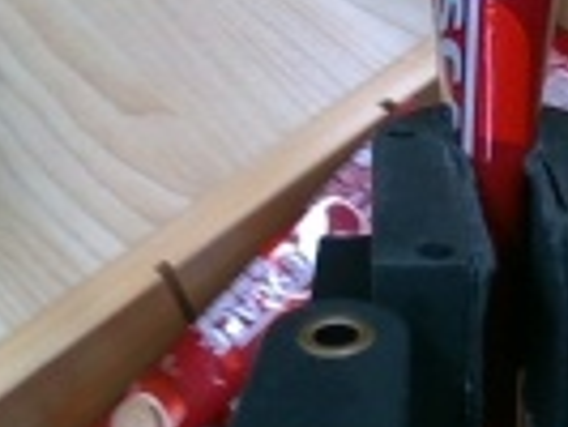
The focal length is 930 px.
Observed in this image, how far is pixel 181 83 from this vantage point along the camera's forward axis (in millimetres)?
345

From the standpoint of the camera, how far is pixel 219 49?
0.351 m

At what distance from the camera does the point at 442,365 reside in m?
0.076

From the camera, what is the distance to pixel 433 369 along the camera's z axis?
0.076 metres

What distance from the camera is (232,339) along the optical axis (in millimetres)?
231

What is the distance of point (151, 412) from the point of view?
23.2 cm

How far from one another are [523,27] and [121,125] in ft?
0.866

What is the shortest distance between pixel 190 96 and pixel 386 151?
0.836 ft

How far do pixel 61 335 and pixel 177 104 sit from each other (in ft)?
0.458

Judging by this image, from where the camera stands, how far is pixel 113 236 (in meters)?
0.317

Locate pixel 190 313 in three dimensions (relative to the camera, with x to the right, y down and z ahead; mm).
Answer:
(-22, 24, 239)

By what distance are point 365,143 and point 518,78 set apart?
0.148 m

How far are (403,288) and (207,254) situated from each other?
0.507ft

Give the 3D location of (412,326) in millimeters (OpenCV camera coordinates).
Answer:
(11, 9, 76)

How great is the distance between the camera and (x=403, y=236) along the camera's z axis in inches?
3.08

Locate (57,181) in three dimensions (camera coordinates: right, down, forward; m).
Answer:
(-0.076, -0.012, 0.332)

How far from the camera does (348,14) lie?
1.152 feet

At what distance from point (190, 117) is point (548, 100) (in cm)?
13.6
